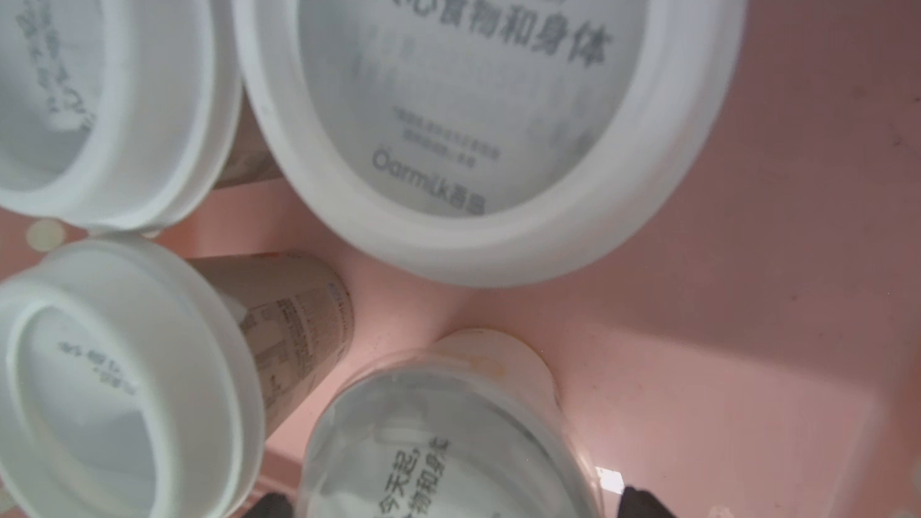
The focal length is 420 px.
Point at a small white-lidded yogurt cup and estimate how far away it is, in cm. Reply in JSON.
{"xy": [140, 363], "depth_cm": 7.7}
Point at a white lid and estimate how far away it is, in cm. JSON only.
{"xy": [488, 27], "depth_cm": 5.4}
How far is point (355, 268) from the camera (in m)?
0.152
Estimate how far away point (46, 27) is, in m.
0.078
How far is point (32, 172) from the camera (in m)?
0.081
